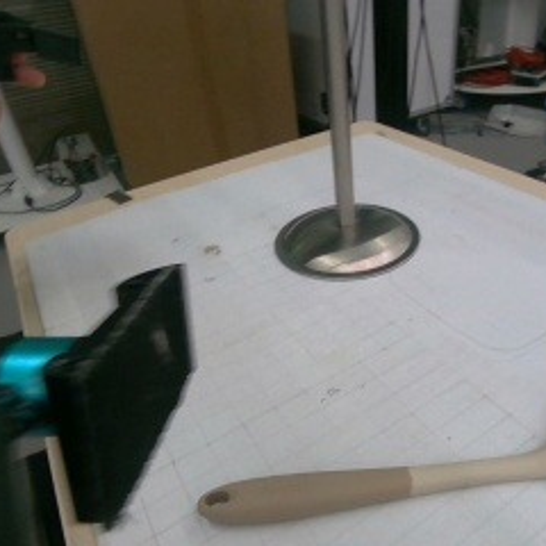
So how far away from us is the wooden handle at (269,499) in this picture? Roughly is fine. Write numbers in words.
=> Two hundred sixty-four millimetres
Next: overall length of the wooden handle at (269,499). Roughly is fine. Write numbers in words.
=> One hundred sixteen millimetres
